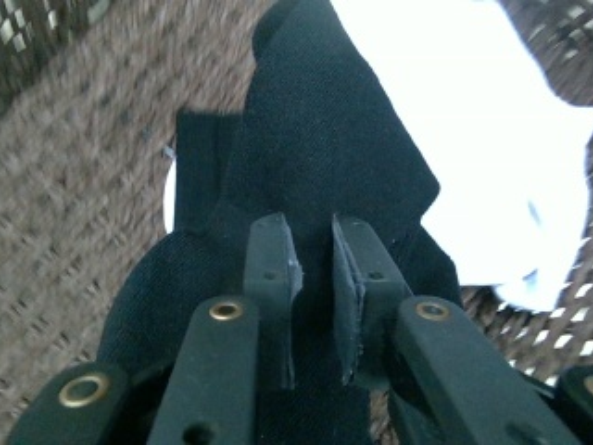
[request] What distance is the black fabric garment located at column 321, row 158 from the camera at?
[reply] Around 0.112 m.
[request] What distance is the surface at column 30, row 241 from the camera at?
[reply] Around 0.170 m.
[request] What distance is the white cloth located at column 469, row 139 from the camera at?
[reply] Around 0.198 m.
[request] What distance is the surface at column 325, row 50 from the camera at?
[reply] Around 0.113 m.
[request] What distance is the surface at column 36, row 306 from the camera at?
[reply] Around 0.169 m.
